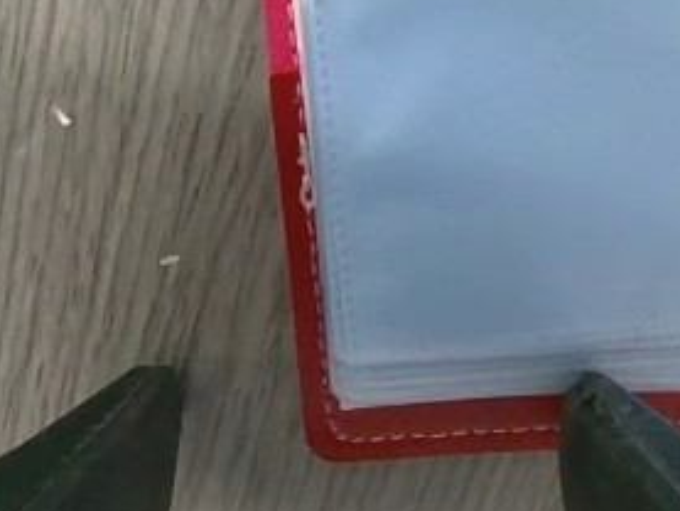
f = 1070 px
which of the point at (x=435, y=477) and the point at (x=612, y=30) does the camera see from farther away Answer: point at (x=435, y=477)
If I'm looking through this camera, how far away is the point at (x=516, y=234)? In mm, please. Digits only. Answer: 130
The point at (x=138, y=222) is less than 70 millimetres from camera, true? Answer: no
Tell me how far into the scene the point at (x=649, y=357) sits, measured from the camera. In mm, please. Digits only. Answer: 138
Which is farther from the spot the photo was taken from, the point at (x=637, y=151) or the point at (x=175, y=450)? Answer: point at (x=175, y=450)
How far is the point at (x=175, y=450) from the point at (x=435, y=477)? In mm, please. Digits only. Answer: 39
